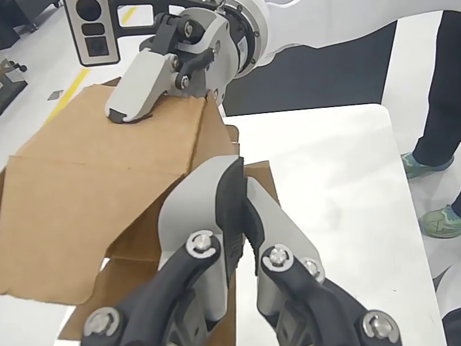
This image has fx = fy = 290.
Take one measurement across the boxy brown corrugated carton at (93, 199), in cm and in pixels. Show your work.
Real size ≈ 12.4 cm
Edge pixels: (21, 297), (169, 97)
Apparent size = √((169 − 21)² + (297 − 97)²) = 249 px
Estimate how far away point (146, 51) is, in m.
0.17
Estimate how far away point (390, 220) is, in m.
0.46
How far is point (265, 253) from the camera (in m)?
0.09
